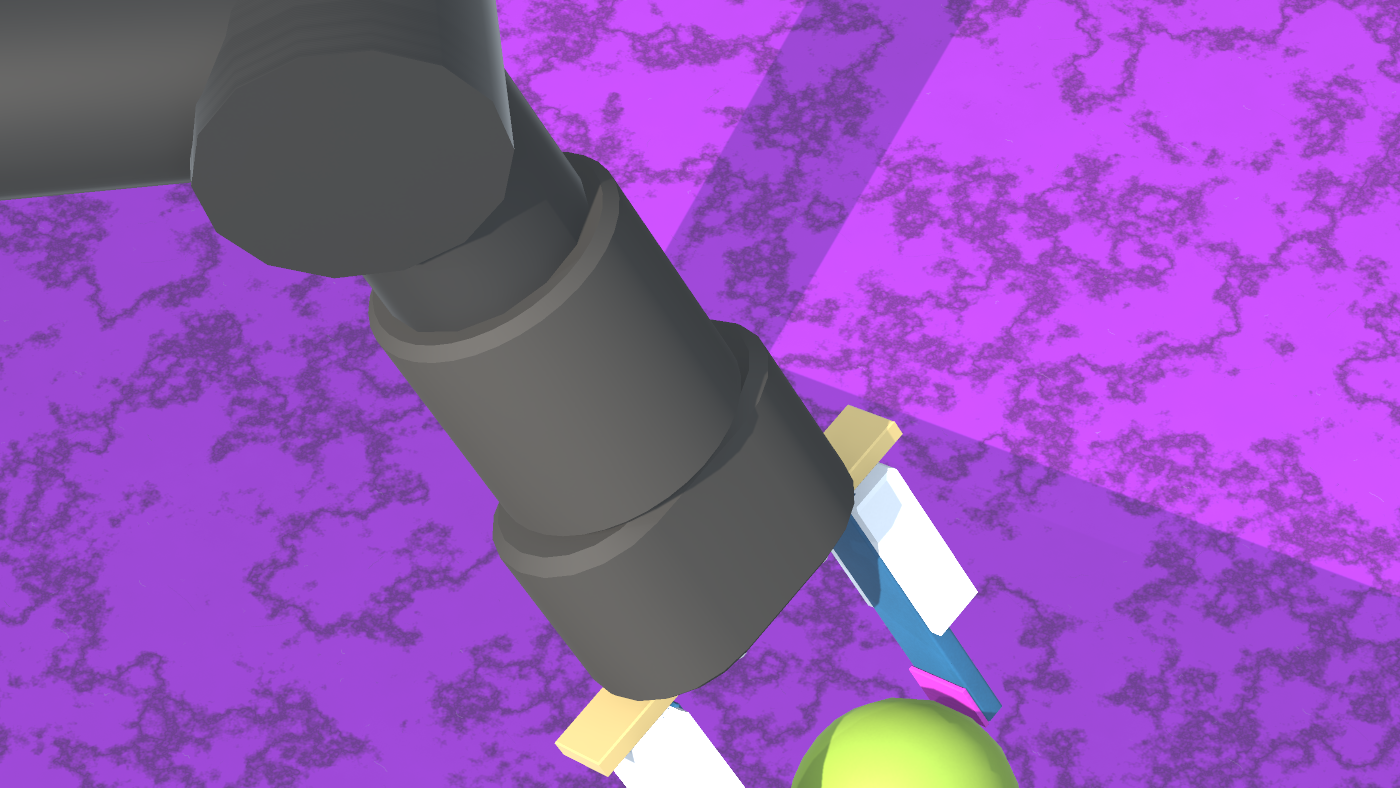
point (837, 309) z-depth (feet) = 8.2
point (1322, 502) distance from point (407, 782) (feet) = 1.9
estimated 3D distance, point (940, 63) to point (733, 526) (feet) = 5.4
point (730, 455) → point (367, 723) length (feet) = 4.3
depth at point (1322, 502) (feet) = 7.9
